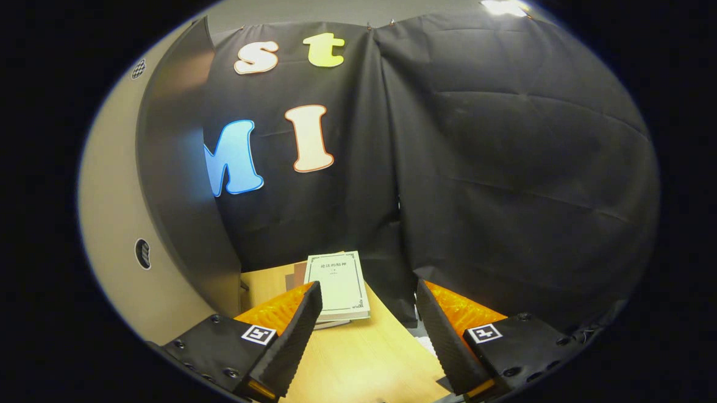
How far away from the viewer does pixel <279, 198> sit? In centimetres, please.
70.3
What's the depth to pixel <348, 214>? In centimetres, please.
82.0
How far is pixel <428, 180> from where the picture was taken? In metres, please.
0.698
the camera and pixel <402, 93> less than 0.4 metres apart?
No
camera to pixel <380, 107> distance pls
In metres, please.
0.706
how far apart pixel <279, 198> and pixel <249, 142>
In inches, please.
10.6
